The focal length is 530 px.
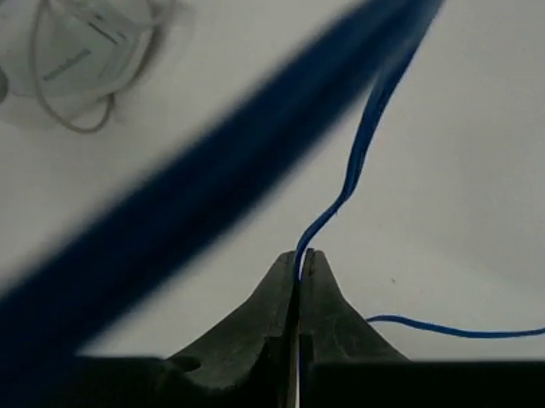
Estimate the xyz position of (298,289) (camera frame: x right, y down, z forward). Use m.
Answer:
(0.006, 0.018, 0.112)

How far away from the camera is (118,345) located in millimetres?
378

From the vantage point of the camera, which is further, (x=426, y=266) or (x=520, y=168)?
(x=426, y=266)

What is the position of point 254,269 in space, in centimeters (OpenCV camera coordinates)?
(-1.0, 3.9, 32.0)

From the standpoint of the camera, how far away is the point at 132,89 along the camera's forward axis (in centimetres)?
40.7

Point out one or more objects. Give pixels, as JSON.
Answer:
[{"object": "thin blue cable", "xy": [353, 165]}]

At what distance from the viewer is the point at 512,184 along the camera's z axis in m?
0.240

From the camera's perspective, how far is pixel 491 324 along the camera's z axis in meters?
0.237

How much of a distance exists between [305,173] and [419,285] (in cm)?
9.3

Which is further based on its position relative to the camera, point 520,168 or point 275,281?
point 520,168

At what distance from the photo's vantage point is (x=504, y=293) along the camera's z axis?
236mm

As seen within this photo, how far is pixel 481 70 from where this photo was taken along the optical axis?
0.255 meters

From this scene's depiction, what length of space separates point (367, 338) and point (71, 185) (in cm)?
39.1

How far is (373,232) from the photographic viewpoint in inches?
10.94

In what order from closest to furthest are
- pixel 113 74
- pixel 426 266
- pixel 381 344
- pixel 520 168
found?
1. pixel 381 344
2. pixel 520 168
3. pixel 426 266
4. pixel 113 74

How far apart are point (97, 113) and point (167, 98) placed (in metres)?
0.069

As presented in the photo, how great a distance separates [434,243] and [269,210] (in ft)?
0.342

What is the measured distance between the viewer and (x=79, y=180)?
429 millimetres
